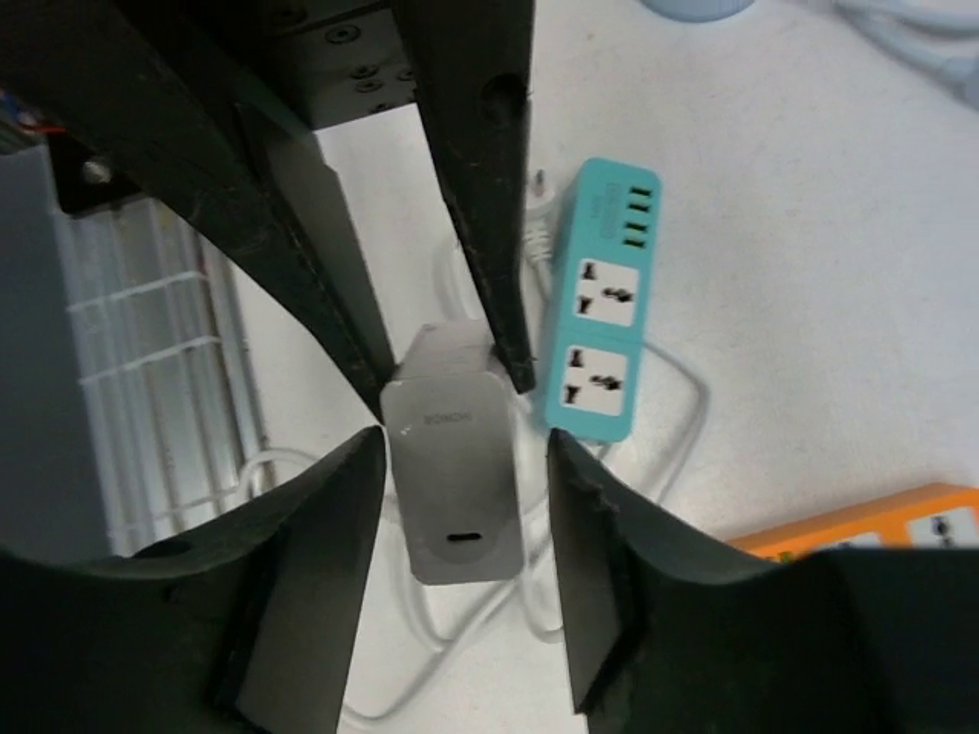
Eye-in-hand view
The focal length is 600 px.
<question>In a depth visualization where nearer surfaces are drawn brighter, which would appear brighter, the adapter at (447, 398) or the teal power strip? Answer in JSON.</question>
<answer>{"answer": "the adapter"}</answer>
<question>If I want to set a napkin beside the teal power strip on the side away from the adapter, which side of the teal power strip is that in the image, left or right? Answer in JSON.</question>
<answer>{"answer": "right"}</answer>
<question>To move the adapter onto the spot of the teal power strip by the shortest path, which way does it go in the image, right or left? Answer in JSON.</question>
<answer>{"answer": "right"}</answer>
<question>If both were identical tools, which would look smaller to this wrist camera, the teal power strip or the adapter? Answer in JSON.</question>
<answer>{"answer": "the teal power strip"}</answer>
